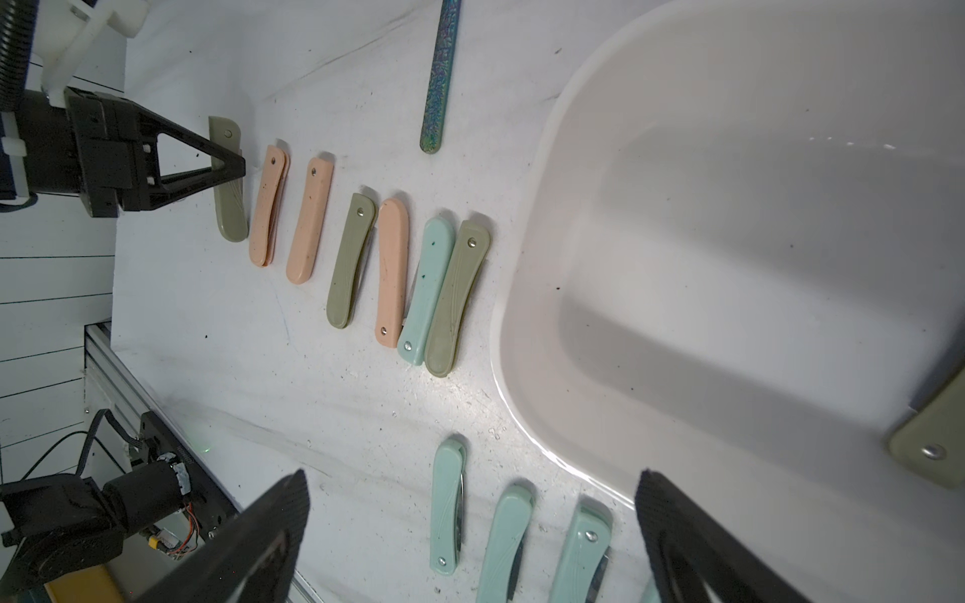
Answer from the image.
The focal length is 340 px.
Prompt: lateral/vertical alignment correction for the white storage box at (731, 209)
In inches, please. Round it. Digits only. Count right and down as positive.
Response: +5, -2

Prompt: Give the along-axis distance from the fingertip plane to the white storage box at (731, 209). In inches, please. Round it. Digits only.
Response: 4

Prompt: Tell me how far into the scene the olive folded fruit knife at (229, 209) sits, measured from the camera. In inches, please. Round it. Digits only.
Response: 12

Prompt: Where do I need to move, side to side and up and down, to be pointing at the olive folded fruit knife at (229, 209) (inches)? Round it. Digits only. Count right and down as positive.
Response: -9, -1

